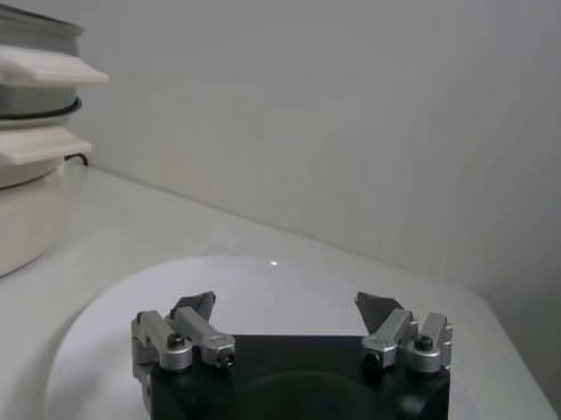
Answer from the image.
the spot at pixel <488, 156> distance from lens (mm)	496
farther object (the spot at pixel <418, 26> | the spot at pixel <416, 362>)	spot at pixel <418, 26>
the spot at pixel <147, 244> distance from lens (mm)	446
the spot at pixel <69, 360> depth estimate (mm)	245
3D dist the spot at pixel <147, 244> to the spot at pixel <469, 217> (mm)	430
